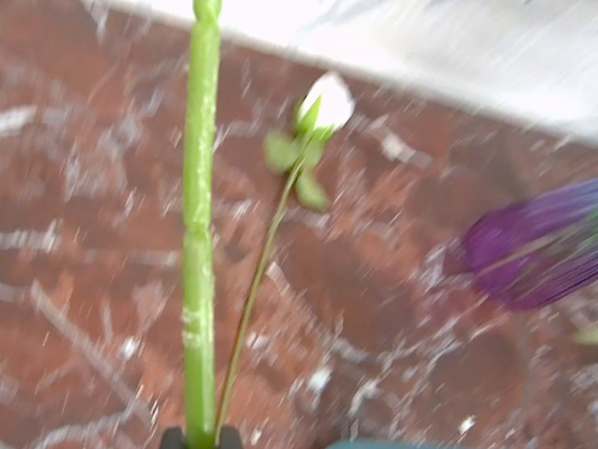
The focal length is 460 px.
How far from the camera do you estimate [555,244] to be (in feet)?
1.680

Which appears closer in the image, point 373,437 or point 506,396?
point 373,437

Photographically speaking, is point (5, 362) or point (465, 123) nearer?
point (5, 362)

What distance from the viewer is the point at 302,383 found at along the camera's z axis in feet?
1.400

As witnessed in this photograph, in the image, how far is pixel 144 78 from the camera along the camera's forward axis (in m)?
0.467

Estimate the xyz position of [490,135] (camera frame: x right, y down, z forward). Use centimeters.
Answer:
(25.8, -11.9, 70.7)

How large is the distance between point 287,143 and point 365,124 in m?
0.128

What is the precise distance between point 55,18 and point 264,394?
415mm

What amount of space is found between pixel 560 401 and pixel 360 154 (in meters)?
0.320

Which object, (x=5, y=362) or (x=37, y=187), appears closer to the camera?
(x=5, y=362)

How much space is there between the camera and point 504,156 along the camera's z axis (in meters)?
0.701

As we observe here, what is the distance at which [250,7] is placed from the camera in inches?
22.45

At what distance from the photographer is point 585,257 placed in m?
0.502

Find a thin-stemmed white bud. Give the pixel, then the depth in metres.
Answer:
[329, 107], 0.516 metres

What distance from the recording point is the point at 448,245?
580mm

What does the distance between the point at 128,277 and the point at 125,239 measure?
3.3cm

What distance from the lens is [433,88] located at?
693 mm

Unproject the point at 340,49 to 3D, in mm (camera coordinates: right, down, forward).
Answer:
(52, -226, 642)
